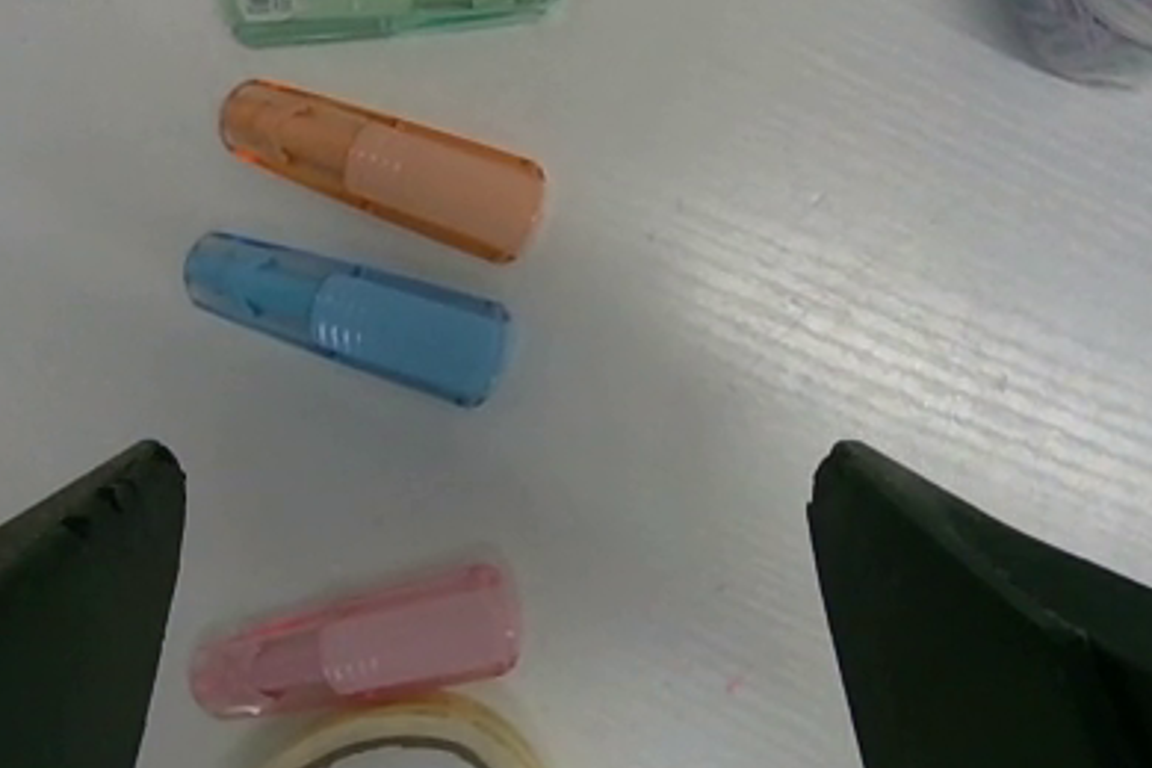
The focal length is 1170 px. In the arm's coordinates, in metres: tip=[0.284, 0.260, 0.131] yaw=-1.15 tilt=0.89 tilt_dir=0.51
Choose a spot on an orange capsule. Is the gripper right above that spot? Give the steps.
Orange capsule: pixel (468, 193)
Spot straight below the gripper: (566, 405)
Offset right in the image ≈ -0.021 m
Offset up in the image ≈ 0.052 m
Image right, in the arm's axes = (cos(yaw), sin(yaw)) = (cos(-1.15), sin(-1.15)) = (0.408, -0.913)
Image up, in the arm's axes = (-sin(yaw), cos(yaw)) = (0.913, 0.408)
Move = offset right × image right + offset up × image up = -0.021 × (0.408, -0.913) + 0.052 × (0.913, 0.408) = (0.039, 0.040) m
Target = tip + move = (0.284, 0.260) + (0.039, 0.040) = (0.323, 0.300) m
Length of the move = √(0.039² + 0.040²) = 0.056 m
Lined up (within 0.02 m)? 0.056 ≥ 0.02, so no
